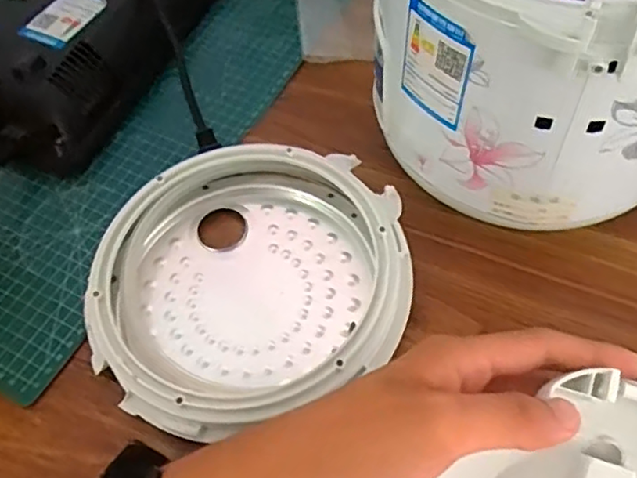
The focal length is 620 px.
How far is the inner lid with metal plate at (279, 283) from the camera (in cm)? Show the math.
Opposite edges: (84, 293), (411, 291)
Physical span ≈ 20.7 cm
Apparent span = sqrt((411 - 84)^2 + (293 - 291)^2) = 327 px
Distance = focal length * physical span / apparent span = 620 * 20.7 / 327 = 39.2 cm
